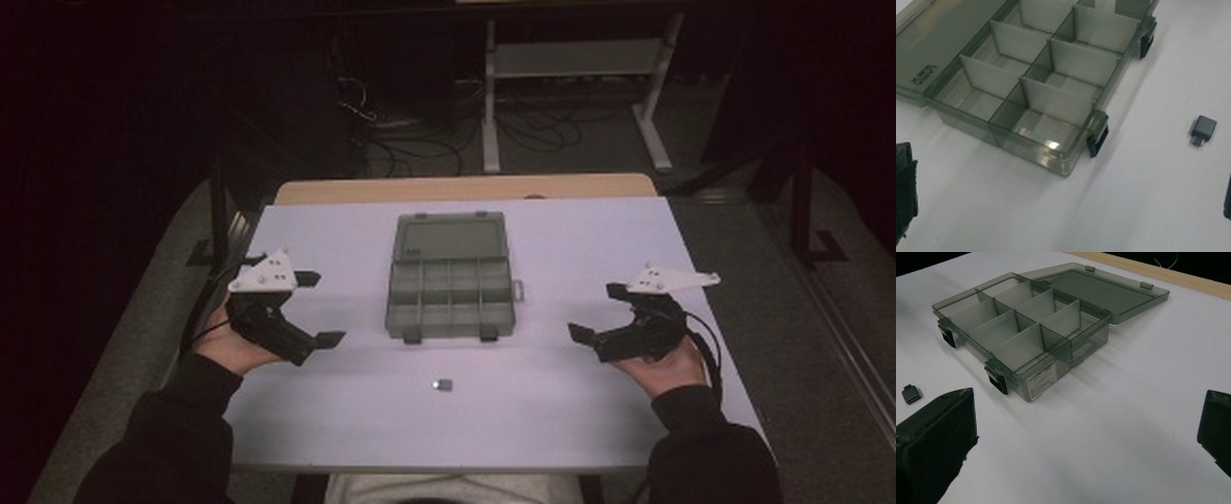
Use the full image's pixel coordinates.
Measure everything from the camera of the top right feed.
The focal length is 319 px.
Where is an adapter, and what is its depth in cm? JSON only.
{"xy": [1205, 129], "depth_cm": 25.1}
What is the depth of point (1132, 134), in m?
0.26
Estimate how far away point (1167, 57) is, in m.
0.31
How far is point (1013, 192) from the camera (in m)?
0.25
